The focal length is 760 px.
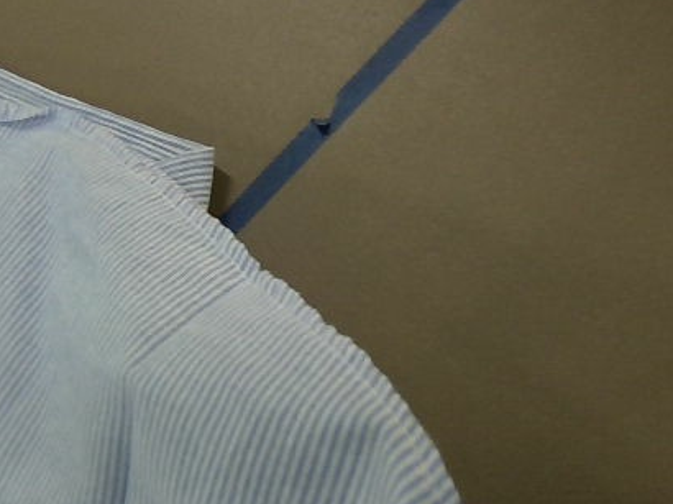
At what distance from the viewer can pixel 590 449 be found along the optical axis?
0.690 ft

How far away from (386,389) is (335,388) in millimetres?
11

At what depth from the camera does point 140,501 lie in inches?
7.44

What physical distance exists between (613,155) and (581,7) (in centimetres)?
5.1

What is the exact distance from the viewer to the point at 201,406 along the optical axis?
173 mm

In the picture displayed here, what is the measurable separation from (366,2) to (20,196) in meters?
0.137

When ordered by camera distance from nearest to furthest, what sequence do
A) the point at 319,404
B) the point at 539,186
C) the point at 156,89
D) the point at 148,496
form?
the point at 319,404 → the point at 148,496 → the point at 539,186 → the point at 156,89

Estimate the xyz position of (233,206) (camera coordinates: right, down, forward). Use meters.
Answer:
(-0.036, -0.016, 0.265)

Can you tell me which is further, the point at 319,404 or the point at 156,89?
the point at 156,89

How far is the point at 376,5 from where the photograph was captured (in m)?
0.272

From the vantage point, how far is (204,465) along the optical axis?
0.558ft

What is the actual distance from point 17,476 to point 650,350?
0.604 feet

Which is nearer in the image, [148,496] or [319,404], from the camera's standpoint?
[319,404]

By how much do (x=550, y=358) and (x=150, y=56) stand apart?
0.188 m

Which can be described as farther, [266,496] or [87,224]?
[87,224]

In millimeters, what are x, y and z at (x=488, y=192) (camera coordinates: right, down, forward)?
(47, -18, 239)

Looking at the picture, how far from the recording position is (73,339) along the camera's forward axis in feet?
0.696

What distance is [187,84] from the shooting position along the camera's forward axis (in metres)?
0.287

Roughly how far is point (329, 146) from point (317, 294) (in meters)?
0.052

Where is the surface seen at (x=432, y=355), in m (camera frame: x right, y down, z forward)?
(0.029, 0.031, 0.230)

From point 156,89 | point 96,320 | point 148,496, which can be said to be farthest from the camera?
point 156,89

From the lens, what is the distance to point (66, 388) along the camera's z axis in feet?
0.689

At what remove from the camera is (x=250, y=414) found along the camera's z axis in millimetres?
167
